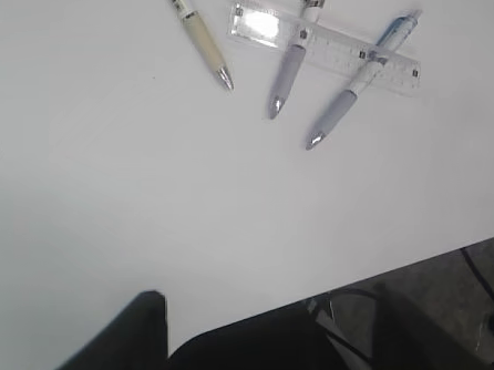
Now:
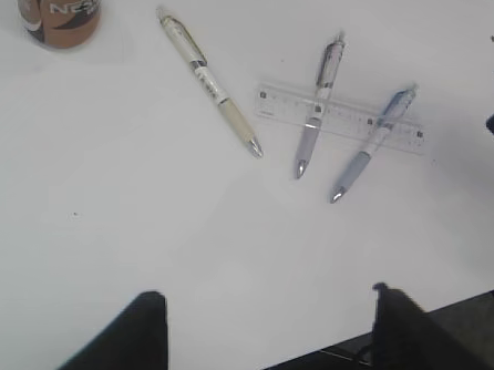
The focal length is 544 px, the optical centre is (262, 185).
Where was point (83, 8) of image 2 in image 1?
out of view
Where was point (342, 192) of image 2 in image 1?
[321, 136]
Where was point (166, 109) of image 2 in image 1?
[116, 20]
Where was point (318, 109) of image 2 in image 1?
[303, 34]
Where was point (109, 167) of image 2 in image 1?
[40, 93]
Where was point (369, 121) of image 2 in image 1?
[361, 53]
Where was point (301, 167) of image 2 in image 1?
[277, 105]
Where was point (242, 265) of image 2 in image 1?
[199, 217]
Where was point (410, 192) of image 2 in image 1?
[395, 139]
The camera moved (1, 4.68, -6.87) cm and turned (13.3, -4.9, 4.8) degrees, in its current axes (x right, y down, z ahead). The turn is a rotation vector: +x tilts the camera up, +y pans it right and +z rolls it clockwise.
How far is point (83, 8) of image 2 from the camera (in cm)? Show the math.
Same point in image 1: out of view, so can't triangulate
Depth by eye ≈ 37.5 cm
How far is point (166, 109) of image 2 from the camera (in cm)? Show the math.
Same point in image 1: (116, 20)
Lens distortion: small
With the camera's turn undone = (116, 20) rotated by (-13.3, 4.9, -4.8) degrees = (162, 163)
Shift in y = 163 - 109 = 54 px
Pixels from centre = 163 - 185 = -22 px
Depth = (focal length * move down - pixels from centre * move ahead) / shift = (544 * 4.68 - (-22) * (-6.87)) / 54 = (2545.92 - 151.14) / 54 = 2394.78 / 54 = 44.3 cm
